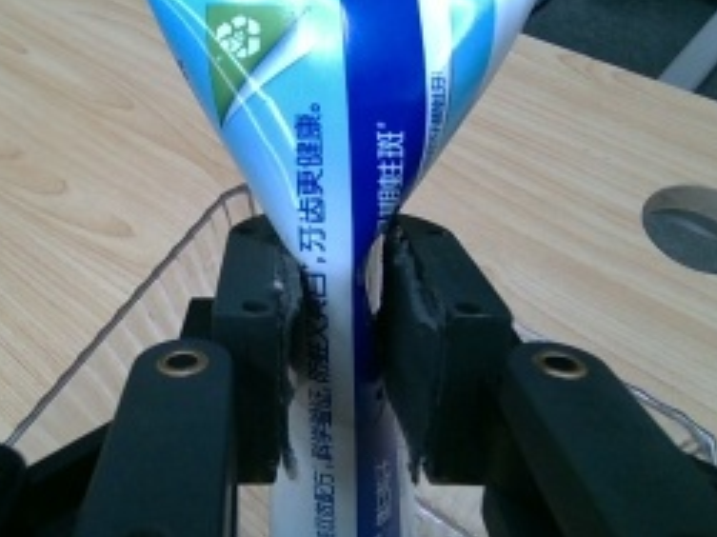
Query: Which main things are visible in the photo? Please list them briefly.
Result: Toothpaste tube, black gripper, clear container, wooden table
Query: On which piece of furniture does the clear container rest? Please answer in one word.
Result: Table
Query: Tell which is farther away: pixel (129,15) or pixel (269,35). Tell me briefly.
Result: It would be pixel (129,15).
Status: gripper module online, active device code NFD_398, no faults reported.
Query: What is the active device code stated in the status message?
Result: NFD_398
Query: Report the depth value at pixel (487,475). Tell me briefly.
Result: Depth: 8.2 centimetres.
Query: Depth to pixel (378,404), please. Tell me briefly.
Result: That's 9.5 centimetres.
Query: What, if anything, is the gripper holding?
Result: A blue and white tube
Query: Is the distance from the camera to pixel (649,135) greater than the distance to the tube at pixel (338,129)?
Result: Yes
